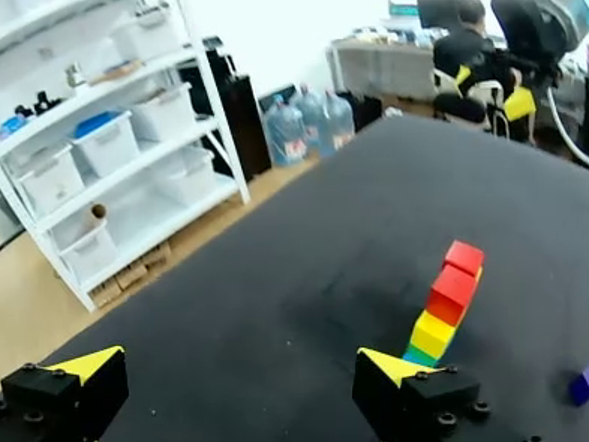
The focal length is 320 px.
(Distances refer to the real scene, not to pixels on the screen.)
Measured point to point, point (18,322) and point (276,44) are 2.7 m apart.
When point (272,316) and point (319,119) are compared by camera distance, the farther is point (319,119).
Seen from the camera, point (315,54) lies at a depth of 2.5 m.
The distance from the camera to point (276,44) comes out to 2.2 m.
